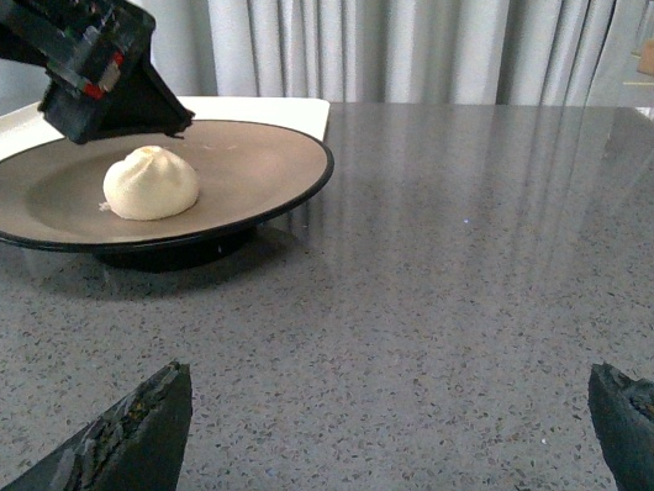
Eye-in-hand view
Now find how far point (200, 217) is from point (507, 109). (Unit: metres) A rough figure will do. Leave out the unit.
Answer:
0.53
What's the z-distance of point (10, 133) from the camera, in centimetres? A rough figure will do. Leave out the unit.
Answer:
57
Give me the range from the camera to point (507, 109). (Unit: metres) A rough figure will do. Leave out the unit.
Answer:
0.70
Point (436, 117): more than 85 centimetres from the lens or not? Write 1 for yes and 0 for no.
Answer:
0
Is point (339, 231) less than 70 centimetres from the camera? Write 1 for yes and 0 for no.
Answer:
1
